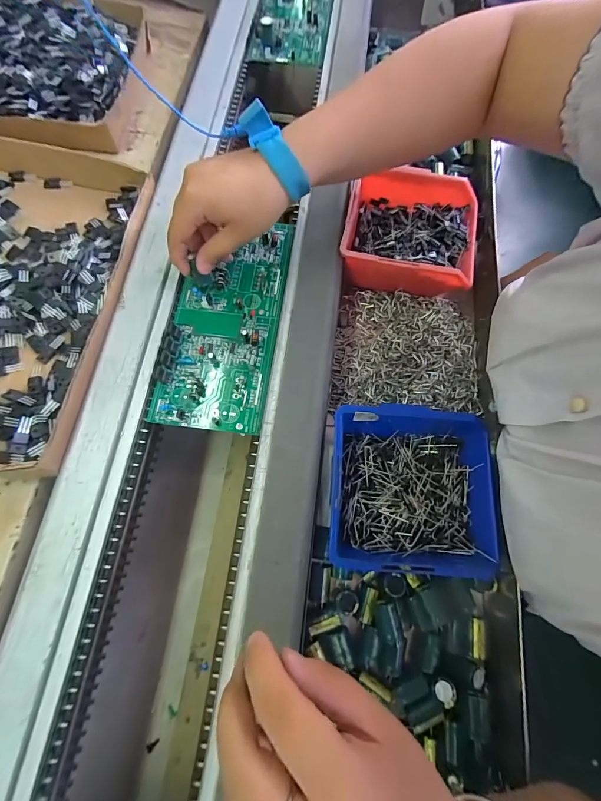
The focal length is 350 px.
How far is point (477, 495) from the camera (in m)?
0.258
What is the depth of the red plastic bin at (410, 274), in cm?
36.8
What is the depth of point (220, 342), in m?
0.319
